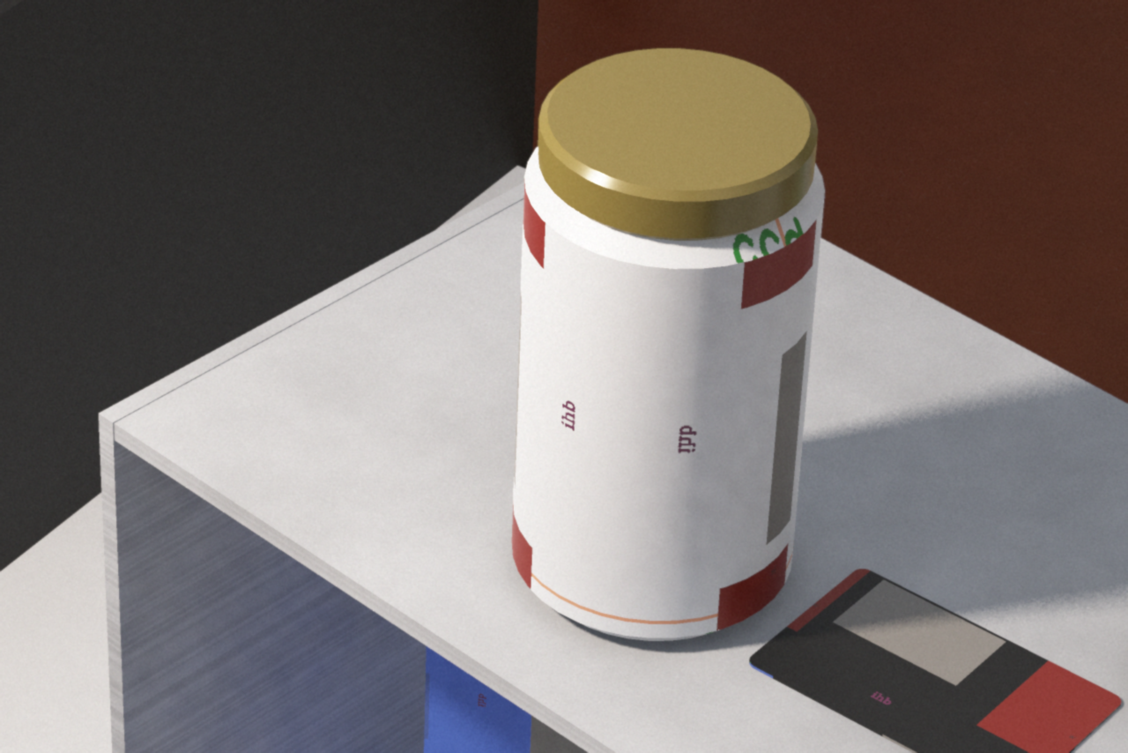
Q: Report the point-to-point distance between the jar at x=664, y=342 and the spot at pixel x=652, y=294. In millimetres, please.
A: approximately 15 mm
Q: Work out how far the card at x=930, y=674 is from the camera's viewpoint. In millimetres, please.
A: approximately 1078 mm
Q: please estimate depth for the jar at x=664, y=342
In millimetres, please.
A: approximately 1021 mm
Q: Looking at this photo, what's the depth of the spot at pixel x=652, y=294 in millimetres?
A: approximately 1012 mm
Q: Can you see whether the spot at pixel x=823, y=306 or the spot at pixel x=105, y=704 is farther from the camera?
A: the spot at pixel x=105, y=704
